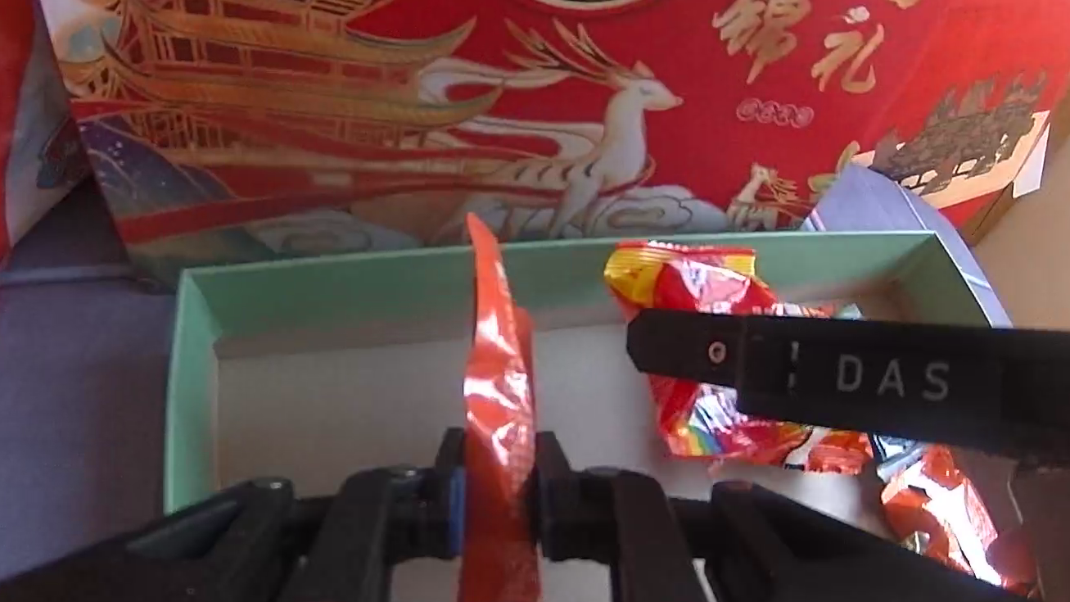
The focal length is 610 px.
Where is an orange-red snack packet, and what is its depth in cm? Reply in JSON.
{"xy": [501, 567], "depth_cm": 12.2}
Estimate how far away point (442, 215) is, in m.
0.234
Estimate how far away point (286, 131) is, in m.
0.186
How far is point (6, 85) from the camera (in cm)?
17.7
